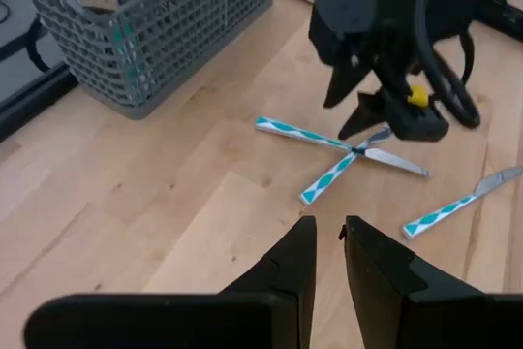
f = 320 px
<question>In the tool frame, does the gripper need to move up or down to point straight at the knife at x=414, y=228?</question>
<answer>down</answer>
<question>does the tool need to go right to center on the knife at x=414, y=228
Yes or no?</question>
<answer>Yes</answer>
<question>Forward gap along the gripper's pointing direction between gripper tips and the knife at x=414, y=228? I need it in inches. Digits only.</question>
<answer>8.4</answer>
